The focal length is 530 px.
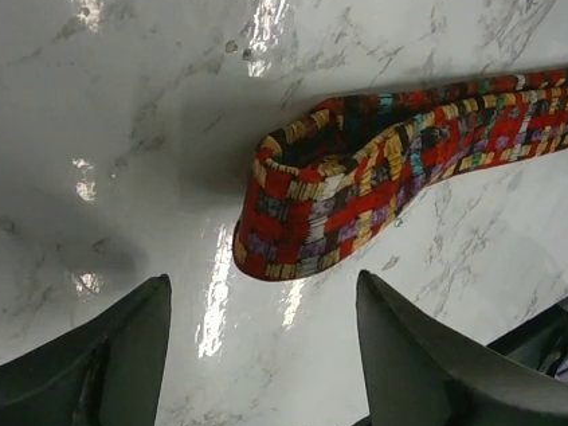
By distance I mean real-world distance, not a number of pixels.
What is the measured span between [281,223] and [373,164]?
0.110 ft

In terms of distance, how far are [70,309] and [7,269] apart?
0.079 ft

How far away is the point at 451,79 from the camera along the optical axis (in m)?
0.198

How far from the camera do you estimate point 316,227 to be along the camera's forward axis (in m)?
0.143

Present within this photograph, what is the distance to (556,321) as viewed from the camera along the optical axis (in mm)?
522

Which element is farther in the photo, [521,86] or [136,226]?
[521,86]

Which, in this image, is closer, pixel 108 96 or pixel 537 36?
pixel 108 96

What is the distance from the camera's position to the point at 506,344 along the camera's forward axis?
46.6cm

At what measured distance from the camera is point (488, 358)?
8.9 cm

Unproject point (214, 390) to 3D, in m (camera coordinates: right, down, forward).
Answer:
(-0.028, 0.071, 0.210)

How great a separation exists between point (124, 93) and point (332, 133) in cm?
6.6

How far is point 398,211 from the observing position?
0.172 metres

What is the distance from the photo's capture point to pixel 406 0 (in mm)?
160

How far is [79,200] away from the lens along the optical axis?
12.6 cm

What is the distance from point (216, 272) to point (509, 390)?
114 millimetres

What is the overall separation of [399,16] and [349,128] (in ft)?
0.122

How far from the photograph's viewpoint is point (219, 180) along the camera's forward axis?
0.152m

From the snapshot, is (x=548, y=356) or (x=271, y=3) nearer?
(x=271, y=3)

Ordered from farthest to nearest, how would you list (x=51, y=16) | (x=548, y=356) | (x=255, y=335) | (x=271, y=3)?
(x=548, y=356)
(x=255, y=335)
(x=271, y=3)
(x=51, y=16)

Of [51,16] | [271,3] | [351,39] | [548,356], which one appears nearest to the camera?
[51,16]

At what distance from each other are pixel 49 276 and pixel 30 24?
63 mm

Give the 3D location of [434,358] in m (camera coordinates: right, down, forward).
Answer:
(0.025, 0.024, 0.087)

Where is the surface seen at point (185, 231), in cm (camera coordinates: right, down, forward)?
(-2.9, 0.6, 15.4)
